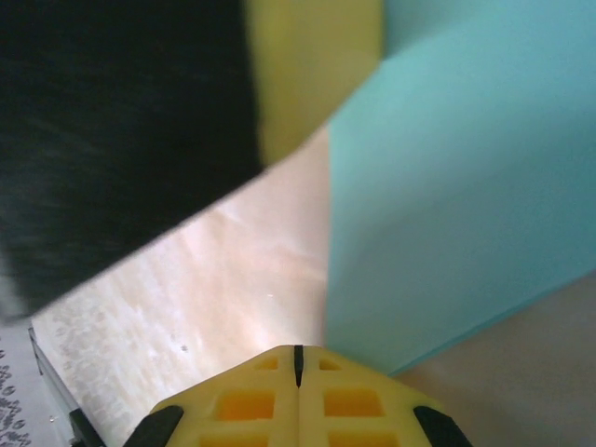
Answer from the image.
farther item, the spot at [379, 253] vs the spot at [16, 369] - the spot at [16, 369]
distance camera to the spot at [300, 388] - 0.069 meters
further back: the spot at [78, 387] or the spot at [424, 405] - the spot at [78, 387]
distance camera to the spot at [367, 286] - 0.084 meters
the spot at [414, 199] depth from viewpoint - 0.071 meters
